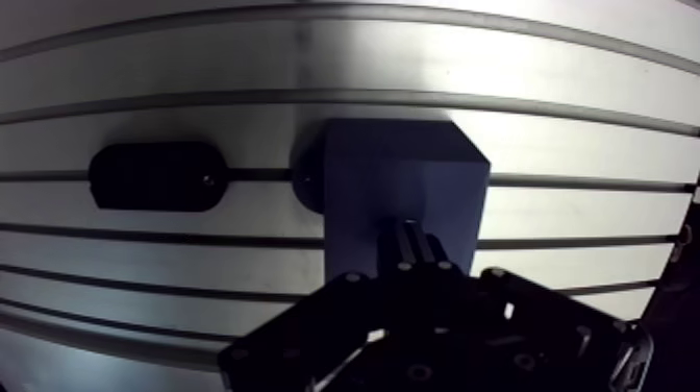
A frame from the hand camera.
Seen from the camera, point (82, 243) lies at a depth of 27.9 cm.
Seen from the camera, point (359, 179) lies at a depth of 17.4 cm.
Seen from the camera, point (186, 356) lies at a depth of 32.6 cm.
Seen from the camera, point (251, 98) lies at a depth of 23.3 cm.
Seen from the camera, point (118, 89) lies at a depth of 22.3 cm.
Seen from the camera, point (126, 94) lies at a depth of 22.5 cm.
